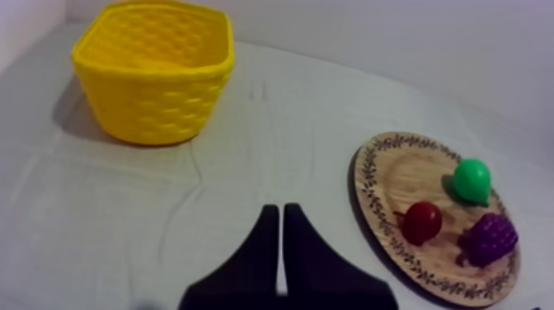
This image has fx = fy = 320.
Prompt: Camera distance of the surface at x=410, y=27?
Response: Estimated at 0.649 m.

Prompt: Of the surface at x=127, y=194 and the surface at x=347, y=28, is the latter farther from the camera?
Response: yes

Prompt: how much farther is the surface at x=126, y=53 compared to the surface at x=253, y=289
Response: Roughly 0.383 m.

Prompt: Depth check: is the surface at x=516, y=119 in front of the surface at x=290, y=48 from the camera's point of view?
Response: no

